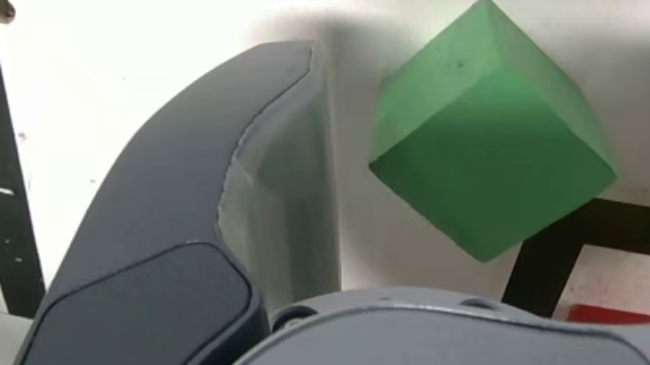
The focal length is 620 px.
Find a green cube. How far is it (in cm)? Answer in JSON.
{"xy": [488, 140], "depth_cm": 13.1}
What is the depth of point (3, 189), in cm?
21.8
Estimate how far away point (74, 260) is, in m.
0.076
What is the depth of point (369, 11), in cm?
16.4
